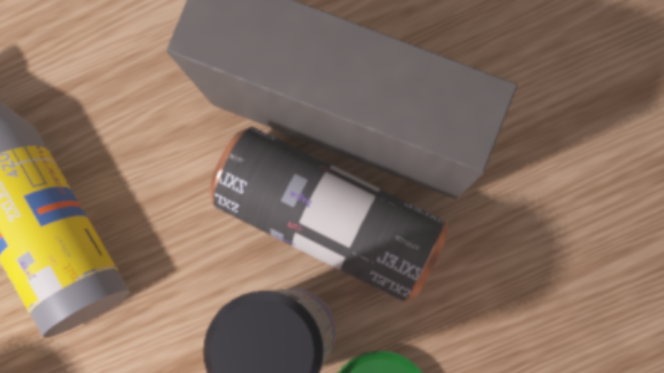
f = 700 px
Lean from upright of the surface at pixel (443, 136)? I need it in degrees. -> Approximately 90 degrees.
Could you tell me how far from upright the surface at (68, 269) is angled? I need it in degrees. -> Approximately 63 degrees.
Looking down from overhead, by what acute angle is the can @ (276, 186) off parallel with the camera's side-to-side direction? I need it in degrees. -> Approximately 27 degrees.
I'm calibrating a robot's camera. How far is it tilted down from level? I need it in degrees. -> Approximately 82 degrees.
